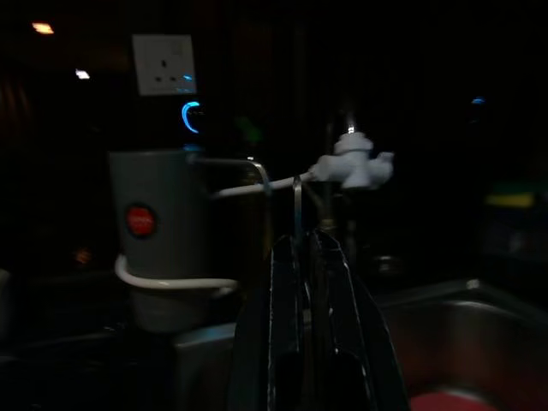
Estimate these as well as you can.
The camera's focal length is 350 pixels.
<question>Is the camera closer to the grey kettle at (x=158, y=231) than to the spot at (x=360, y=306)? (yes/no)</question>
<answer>No.</answer>
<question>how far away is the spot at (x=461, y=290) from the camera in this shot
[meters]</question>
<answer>0.59</answer>
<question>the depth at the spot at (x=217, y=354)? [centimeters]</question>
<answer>46</answer>
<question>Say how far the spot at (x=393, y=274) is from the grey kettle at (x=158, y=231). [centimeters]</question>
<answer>39</answer>
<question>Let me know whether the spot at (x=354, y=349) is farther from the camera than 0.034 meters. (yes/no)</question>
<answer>Yes.</answer>
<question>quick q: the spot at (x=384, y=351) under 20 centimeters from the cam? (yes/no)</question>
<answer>Yes.</answer>
